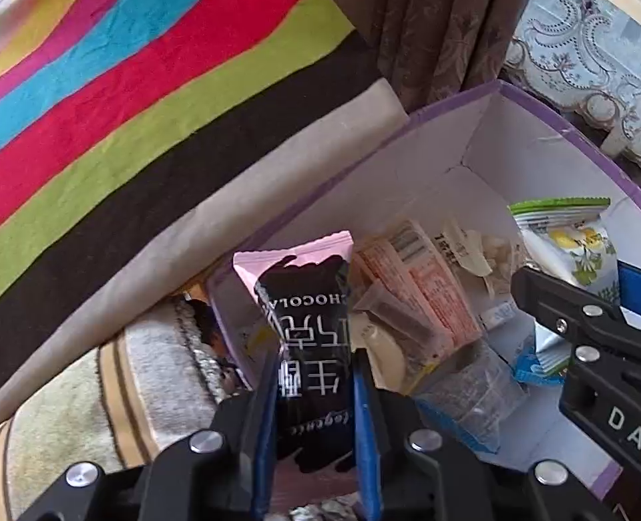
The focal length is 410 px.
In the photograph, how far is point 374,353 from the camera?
245mm

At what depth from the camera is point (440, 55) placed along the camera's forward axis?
0.715 meters

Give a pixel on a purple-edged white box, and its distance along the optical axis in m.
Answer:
(487, 117), 0.346 m

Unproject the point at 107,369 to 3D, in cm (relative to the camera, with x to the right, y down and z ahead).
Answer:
(-9.3, 4.7, 15.8)

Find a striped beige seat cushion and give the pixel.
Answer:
(61, 459)

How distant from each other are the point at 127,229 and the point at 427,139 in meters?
0.236

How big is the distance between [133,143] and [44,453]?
0.584 feet

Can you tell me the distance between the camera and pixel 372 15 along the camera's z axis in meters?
0.855

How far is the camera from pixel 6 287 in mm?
178

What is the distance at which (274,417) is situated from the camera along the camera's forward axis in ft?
0.299

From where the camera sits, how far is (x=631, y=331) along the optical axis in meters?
0.095

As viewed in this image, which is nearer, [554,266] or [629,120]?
[554,266]

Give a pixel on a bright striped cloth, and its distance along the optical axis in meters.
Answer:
(53,104), 0.238 meters

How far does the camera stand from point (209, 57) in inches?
10.22

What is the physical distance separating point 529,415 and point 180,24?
0.421 meters

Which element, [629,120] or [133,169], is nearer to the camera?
[133,169]

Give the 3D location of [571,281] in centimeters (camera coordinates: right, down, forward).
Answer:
(9.3, 0.8, 13.3)

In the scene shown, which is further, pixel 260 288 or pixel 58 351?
pixel 58 351

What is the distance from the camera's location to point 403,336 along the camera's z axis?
0.863ft

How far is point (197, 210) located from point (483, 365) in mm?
225
